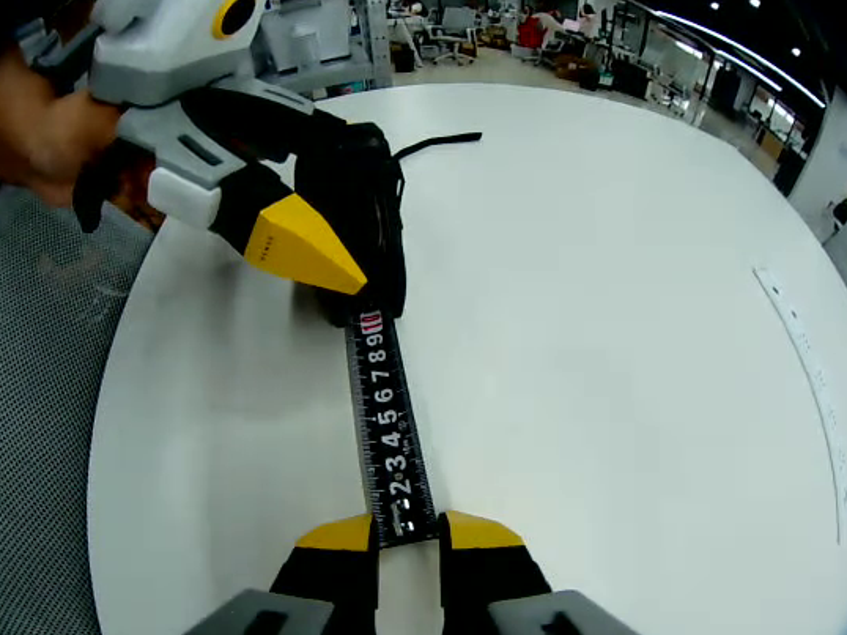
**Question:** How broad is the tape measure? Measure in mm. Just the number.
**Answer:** 23

